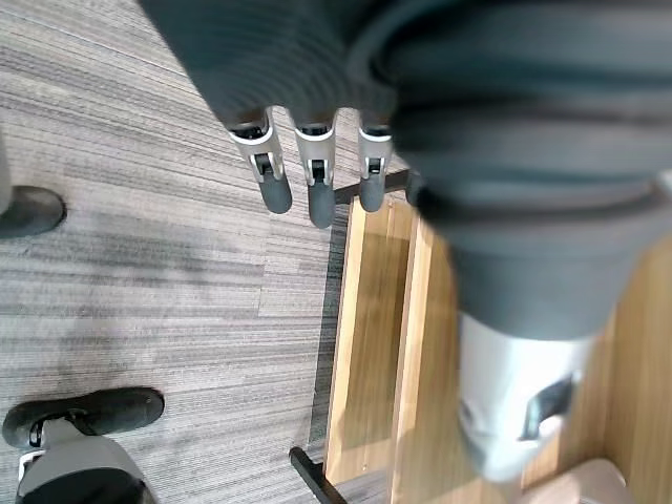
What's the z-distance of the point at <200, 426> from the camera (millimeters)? Maybe 533 mm.
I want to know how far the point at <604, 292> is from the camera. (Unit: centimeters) It's about 5.1 cm away.
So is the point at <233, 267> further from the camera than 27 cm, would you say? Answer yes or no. Yes.
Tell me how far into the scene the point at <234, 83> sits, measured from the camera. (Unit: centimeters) 7.2 cm or so.
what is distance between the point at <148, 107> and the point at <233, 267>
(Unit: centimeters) Approximately 27.1 cm.
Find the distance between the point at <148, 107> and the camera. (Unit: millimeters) About 470 mm from the camera.
